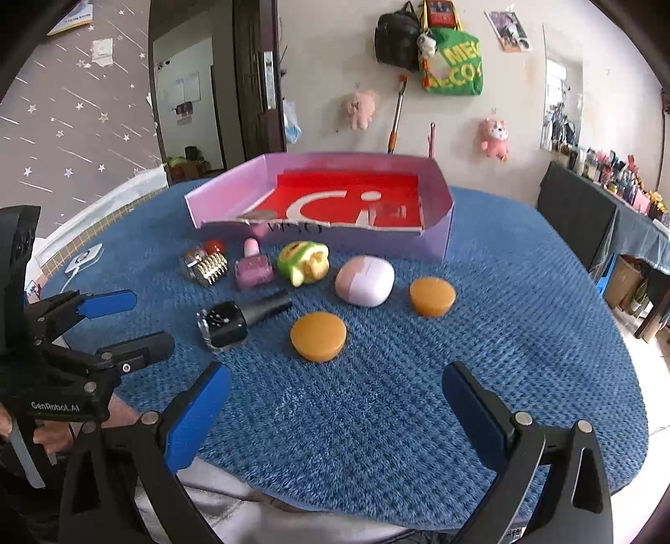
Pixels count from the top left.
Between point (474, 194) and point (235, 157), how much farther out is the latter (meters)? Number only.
1.061
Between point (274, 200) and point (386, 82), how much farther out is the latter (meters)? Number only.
0.612
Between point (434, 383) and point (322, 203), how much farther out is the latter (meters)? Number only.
0.234
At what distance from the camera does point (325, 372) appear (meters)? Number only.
0.164
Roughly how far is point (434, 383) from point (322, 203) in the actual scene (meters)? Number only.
0.317
